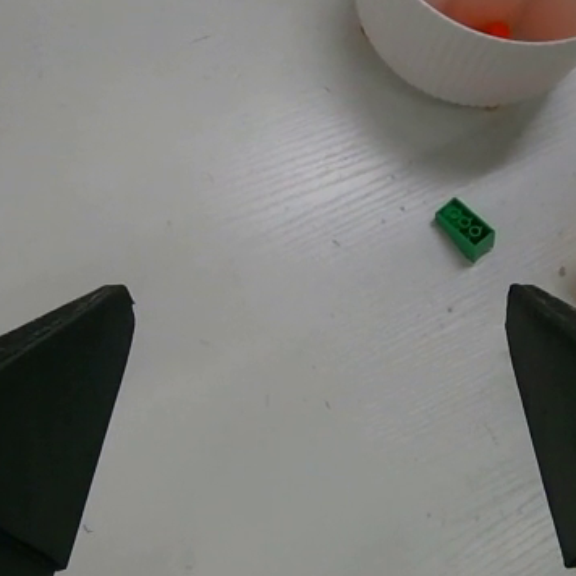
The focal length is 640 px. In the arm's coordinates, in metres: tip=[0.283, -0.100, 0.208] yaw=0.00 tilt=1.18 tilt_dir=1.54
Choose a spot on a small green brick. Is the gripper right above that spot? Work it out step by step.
Small green brick: pixel (473, 237)
Spot straight below the gripper: (301, 363)
Gap right in the image ≈ 0.093 m
Gap up in the image ≈ 0.067 m
Image right, in the arm's axes = (cos(yaw), sin(yaw)) = (cos(0.00), sin(0.00)) = (1.000, 0.000)
Image up, in the arm's axes = (-sin(yaw), cos(yaw)) = (0.000, 1.000)
Move = gap right * image right + gap up * image up = 0.093 * (1.000, 0.000) + 0.067 * (0.000, 1.000) = (0.093, 0.067) m
Target = tip + move = (0.283, -0.100) + (0.093, 0.067) = (0.376, -0.033) m
Distance to move = sqrt(0.093^2 + 0.067^2) = 0.115 m
Lined up (within 0.02 m)? 0.115 >= 0.02, so no
